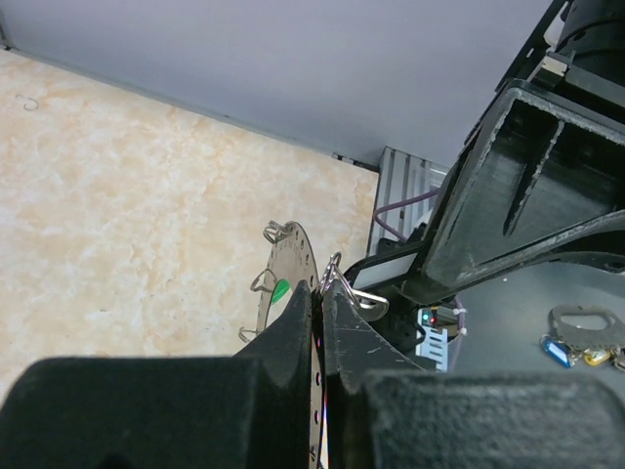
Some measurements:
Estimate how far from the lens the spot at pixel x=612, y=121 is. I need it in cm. 15.5 centimeters
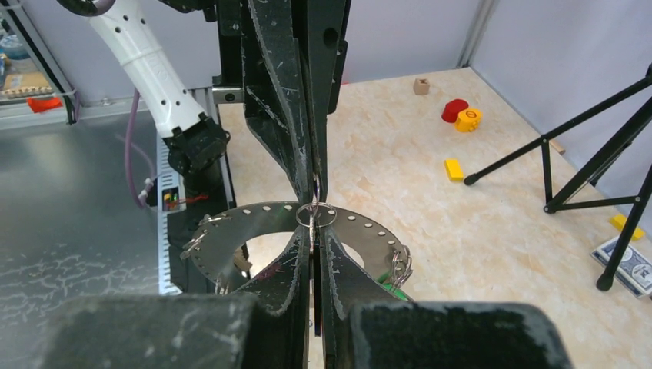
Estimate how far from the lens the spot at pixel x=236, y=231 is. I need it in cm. 17.7 centimeters
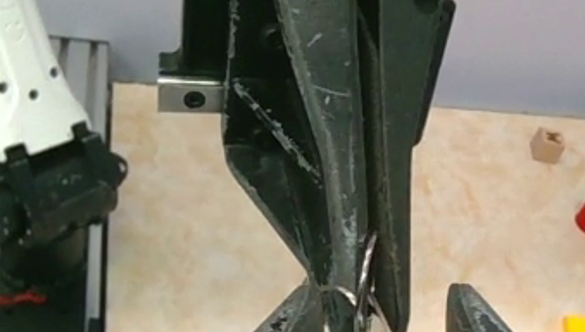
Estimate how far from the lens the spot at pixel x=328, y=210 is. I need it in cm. 16.3 centimeters
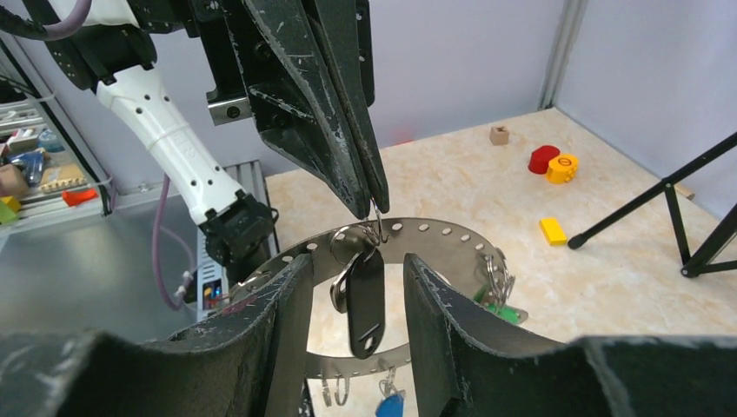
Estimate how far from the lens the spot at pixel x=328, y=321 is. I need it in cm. 52.4 centimeters
